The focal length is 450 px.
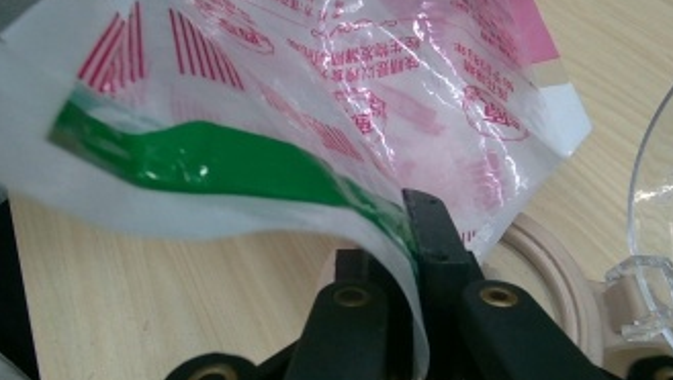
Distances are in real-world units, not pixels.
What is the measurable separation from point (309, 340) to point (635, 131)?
28.5cm

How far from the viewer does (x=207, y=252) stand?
243mm

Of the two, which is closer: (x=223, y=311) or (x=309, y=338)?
(x=309, y=338)

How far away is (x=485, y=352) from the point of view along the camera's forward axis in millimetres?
61

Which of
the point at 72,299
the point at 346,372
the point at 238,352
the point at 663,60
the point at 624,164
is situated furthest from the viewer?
the point at 663,60

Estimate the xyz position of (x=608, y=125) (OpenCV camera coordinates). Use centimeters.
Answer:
(17.1, -4.1, 27.1)

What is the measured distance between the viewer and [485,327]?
0.063 meters

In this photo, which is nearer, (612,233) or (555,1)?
(612,233)

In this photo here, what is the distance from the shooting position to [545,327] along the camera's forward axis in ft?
0.206

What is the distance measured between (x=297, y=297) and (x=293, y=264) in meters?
0.019

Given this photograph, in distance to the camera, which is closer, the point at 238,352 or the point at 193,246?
the point at 238,352

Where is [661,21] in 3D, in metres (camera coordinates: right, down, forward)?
(0.248, -0.129, 0.326)

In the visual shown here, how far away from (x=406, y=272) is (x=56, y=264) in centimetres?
23.5

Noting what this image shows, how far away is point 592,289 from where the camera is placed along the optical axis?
0.123 m

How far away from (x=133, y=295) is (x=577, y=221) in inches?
9.41

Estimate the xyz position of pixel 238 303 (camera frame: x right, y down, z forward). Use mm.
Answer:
(-49, 57, 225)

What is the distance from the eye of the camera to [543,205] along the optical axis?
243mm

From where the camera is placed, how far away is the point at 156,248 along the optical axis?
247 mm

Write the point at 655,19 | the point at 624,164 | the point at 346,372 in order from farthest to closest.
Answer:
the point at 655,19
the point at 624,164
the point at 346,372

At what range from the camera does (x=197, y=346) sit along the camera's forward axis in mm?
214

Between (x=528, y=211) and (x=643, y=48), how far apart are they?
0.578 ft

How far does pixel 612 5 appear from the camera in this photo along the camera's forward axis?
341 mm
